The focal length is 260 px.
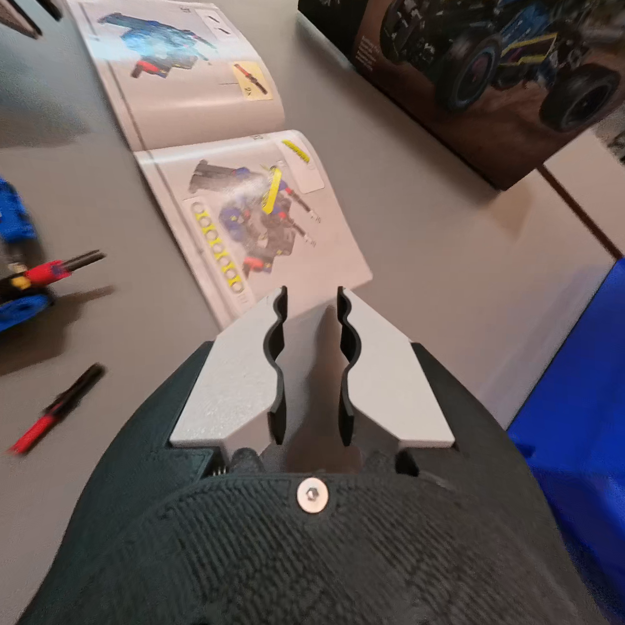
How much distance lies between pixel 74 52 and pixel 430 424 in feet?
0.926

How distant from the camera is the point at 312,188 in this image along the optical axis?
0.170 metres

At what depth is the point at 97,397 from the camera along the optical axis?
11.8 cm

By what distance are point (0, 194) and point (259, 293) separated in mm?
117

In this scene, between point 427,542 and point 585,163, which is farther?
point 585,163

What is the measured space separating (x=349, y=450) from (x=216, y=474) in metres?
0.097

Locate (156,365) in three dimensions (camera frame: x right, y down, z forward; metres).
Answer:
(-0.076, 0.026, 0.128)

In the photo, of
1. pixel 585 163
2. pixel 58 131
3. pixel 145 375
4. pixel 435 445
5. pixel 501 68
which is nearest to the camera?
pixel 435 445

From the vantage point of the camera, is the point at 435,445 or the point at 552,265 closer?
the point at 435,445

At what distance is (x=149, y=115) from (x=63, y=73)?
0.207ft

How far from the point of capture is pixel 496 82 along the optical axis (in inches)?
7.75

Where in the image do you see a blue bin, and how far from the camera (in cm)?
(575, 406), 14.9 cm

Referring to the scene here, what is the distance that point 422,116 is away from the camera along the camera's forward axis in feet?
0.786

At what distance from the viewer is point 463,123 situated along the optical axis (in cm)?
22.6

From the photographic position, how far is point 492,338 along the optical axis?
0.638 feet

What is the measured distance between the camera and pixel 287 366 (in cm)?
14.6

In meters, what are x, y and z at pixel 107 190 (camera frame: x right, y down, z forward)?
(-0.115, -0.068, 0.147)

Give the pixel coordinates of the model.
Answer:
(20, 270)

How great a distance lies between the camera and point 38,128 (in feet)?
0.476
